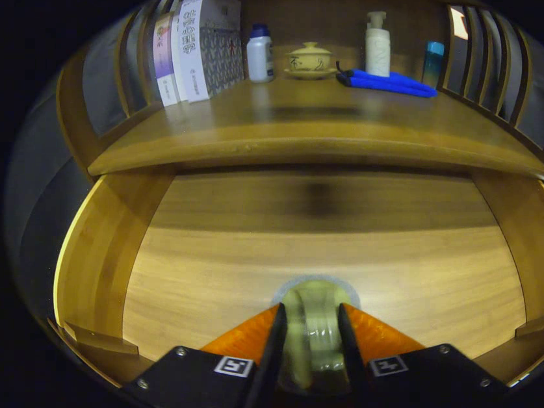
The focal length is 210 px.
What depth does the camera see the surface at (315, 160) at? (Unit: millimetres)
290
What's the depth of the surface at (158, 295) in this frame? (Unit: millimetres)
181
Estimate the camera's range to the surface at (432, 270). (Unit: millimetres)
154
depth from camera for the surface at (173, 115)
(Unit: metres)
0.225
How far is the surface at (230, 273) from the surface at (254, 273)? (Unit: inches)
0.9
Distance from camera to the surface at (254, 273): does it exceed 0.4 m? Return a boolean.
False
